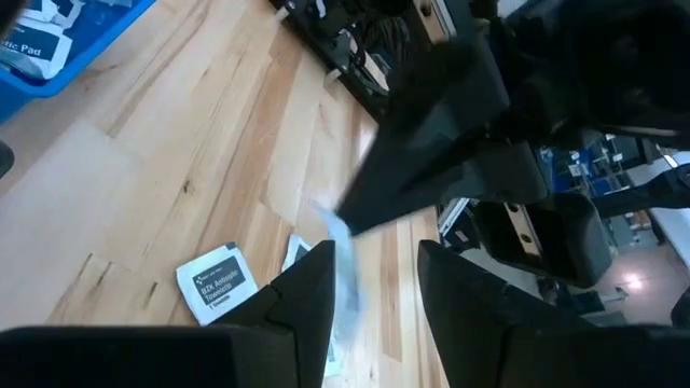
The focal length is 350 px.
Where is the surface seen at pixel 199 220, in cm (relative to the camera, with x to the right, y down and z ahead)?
(-10.3, 1.6, 24.3)

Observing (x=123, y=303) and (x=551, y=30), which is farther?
(x=123, y=303)

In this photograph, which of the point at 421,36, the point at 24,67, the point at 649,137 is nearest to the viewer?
the point at 649,137

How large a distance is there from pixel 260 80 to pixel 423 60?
0.261 metres

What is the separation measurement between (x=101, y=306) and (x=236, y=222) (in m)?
0.106

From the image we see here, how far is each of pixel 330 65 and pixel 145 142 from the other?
13.09 inches

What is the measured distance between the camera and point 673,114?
111mm

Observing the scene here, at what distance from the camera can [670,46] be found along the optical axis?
105mm

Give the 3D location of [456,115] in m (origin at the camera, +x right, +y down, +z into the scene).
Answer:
(0.042, -0.031, 0.133)

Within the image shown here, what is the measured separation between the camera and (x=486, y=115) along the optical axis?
0.132 m

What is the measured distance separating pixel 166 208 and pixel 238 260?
0.061 meters

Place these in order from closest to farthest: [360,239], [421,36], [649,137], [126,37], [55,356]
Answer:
[55,356], [649,137], [421,36], [126,37], [360,239]

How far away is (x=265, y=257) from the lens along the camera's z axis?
278 mm

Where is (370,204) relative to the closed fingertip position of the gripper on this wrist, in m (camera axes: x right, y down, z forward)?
(-0.001, -0.016, 0.027)

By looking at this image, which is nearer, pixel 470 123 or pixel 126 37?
pixel 470 123

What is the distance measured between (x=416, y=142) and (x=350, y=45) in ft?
1.499

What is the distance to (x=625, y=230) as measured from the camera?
4341 millimetres

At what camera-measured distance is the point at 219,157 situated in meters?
0.279

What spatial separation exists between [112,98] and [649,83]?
10.90 inches

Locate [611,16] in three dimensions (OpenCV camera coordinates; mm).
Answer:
(91, -62, 118)

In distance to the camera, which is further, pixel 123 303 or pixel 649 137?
pixel 123 303

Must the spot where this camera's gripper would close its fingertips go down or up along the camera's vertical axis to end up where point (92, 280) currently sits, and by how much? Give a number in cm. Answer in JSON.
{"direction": "down", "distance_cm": 2.4}

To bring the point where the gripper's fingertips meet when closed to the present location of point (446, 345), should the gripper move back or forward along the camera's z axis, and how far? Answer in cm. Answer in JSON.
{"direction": "back", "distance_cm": 2.5}

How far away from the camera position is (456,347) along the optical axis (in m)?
0.079

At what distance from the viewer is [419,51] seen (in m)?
0.149

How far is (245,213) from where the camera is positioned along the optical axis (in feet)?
0.912

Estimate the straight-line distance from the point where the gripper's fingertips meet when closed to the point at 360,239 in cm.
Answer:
29.5
